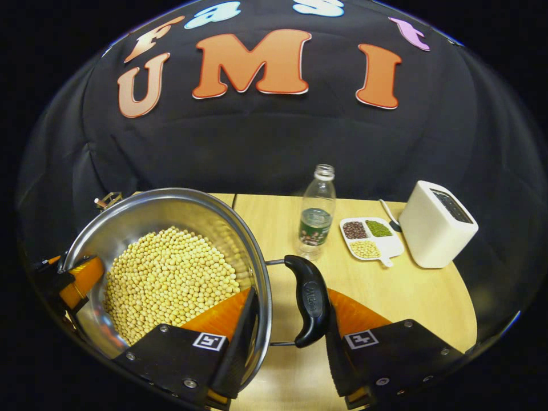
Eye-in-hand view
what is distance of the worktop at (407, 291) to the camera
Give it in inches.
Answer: Approx. 11.1 in
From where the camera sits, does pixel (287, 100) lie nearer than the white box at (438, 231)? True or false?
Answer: False
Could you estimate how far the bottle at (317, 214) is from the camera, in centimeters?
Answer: Approx. 30.0 cm
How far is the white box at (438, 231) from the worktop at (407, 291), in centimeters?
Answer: Approx. 16.0 cm
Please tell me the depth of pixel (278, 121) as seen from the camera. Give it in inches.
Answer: Approx. 20.7 in
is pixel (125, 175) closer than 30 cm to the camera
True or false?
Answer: False
